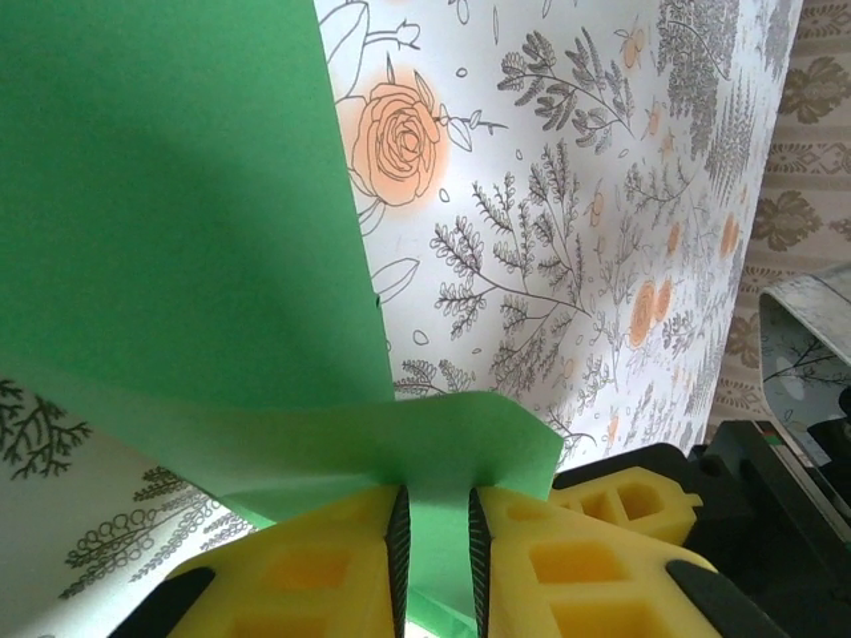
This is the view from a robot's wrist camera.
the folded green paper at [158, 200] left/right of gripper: Left
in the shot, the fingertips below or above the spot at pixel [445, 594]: Above
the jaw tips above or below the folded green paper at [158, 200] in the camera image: Below
